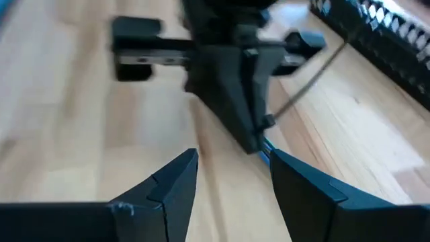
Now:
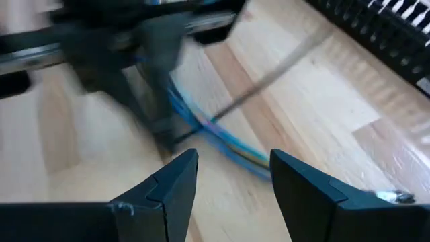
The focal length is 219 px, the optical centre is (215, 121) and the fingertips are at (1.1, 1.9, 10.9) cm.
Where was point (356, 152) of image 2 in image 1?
[396, 193]
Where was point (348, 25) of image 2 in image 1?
[396, 74]
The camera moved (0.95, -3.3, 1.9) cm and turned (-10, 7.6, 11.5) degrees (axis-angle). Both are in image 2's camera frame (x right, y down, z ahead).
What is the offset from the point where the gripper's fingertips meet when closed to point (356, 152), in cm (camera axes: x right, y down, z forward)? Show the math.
In image 1: (396, 193)
Lens distortion: small
Corrected for the turn = (396, 193) rotated by (10, -7.6, -11.5) degrees = (354, 118)
Disparity in y = 118 - 152 = -34 px
Pixels from centre = 118 - 121 = -3 px
Depth = (focal length × move down - pixels from centre × move ahead) / disparity = (219 × (-3.3) - (-3) × 1.9) / (-34) = (-722.7 - (-5.7)) / (-34) = -717 / (-34) = 21.1 cm
Right of the camera ≈ 13.8 cm
Down from the camera ≈ 3.1 cm
From the fingertips = (right, down, depth) - fingertips = (13.8, 3.1, 21.1) - (1.1, 1.9, 10.9) = (12.7, 1.2, 10.2) cm
Would closing now pinch that exact spot? no
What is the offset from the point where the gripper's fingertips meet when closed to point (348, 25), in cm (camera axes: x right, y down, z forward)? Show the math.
In image 1: (396, 74)
Lens distortion: small
Corrected for the turn = (396, 74) rotated by (10, -7.6, -11.5) degrees = (346, 6)
Disparity in y = 6 - 25 = -19 px
Pixels from centre = 6 - 121 = -115 px
Depth = (focal length × move down - pixels from centre × move ahead) / disparity = (219 × (-3.3) - (-115) × 1.9) / (-19) = (-722.7 - (-218.5)) / (-19) = -504.2 / (-19) = 26.5 cm
Right of the camera ≈ 16.3 cm
Down from the camera ≈ -11.9 cm
From the fingertips = (right, down, depth) - fingertips = (16.3, -11.9, 26.5) - (1.1, 1.9, 10.9) = (15.2, -13.8, 15.6) cm
Would closing now pinch that exact spot? no
